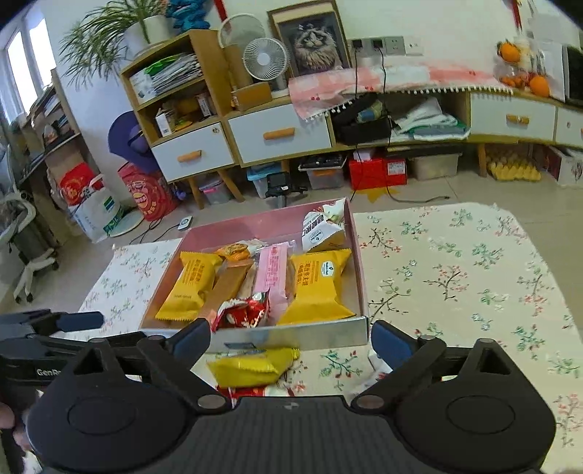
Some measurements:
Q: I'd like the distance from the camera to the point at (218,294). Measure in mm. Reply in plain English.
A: The range from the camera to the point at (218,294) is 293 mm.
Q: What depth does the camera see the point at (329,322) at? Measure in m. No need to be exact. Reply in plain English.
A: Seen from the camera, the point at (329,322) lies at a depth of 0.22 m.
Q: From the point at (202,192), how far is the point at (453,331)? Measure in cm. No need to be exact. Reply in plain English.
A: distance from the point at (202,192) to the point at (453,331) is roughly 123 cm
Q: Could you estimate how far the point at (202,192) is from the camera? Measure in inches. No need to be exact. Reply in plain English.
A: The z-distance from the camera to the point at (202,192) is 48 in.
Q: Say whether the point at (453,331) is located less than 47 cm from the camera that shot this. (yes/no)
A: yes
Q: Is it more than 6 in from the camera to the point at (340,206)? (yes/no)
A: yes
